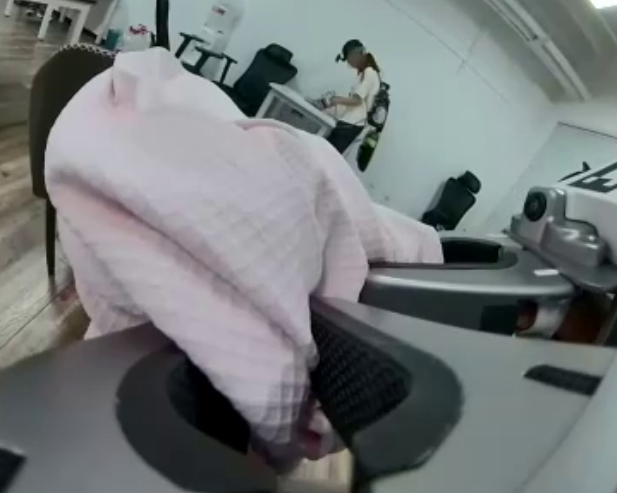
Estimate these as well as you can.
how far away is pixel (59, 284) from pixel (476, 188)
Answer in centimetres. About 356 cm apart.
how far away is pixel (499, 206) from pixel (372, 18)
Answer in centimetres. About 275 cm apart.
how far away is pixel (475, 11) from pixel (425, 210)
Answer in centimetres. About 239 cm apart.
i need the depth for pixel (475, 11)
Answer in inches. 72 in.
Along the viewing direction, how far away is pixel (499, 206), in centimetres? Estimated at 298 cm.
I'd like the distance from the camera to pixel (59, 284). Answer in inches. Somewhere near 26 in.
